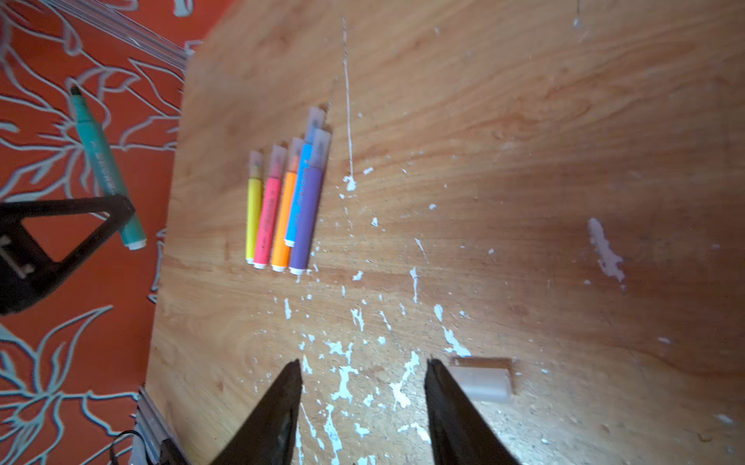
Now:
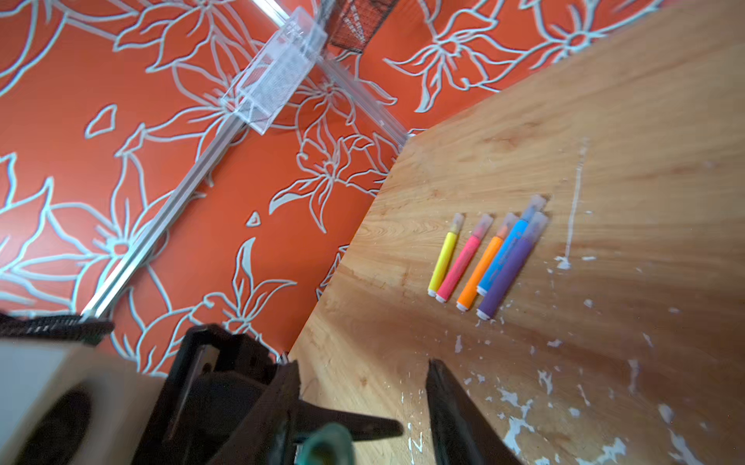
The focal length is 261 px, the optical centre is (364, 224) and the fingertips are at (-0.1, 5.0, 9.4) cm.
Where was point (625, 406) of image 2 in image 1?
[413, 318]
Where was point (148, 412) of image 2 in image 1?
out of view
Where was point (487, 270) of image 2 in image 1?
[289, 215]
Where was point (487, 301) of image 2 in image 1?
[297, 252]
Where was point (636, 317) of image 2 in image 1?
[409, 224]
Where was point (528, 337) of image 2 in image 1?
[338, 278]
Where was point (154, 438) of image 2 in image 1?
out of view
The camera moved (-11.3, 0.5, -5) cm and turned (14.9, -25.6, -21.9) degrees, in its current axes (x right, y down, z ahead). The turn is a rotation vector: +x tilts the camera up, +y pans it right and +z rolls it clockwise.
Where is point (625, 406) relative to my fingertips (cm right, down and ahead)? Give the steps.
In image 1: (413, 318)
Lens distortion: small
Without the rotation = (413, 318) rotated by (-14.9, 25.6, 21.9) degrees = (499, 477)
Parallax in x = 499 − 625 = -126 px
Pixels from centre = 499 − 364 = 135 px
Depth = (focal length × move right − pixels from centre × move ahead) / parallax = (261 × (-11.3) − 135 × (-5)) / (-126) = (-2949.3 − (-675)) / (-126) = -2274.3 / (-126) = 18.1 cm
Right of the camera ≈ 18.2 cm
Down from the camera ≈ 11.8 cm
Offset = (right, down, depth) − fingertips = (18.2, 11.8, 18.1) − (-0.1, 5.0, 9.4) = (18.3, 6.8, 8.7) cm
Would the fingertips close on that exact spot? no
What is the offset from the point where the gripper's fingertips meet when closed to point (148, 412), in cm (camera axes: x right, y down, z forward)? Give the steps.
In image 1: out of view, so can't triangulate
Depth ≈ 10.4 cm
Right of the camera ≈ -8.6 cm
Down from the camera ≈ 7.0 cm
Offset = (right, down, depth) − fingertips = (-8.6, 7.0, 10.4) − (-0.1, 5.0, 9.4) = (-8.5, 2.0, 1.0) cm
Would the fingertips close on that exact spot? no
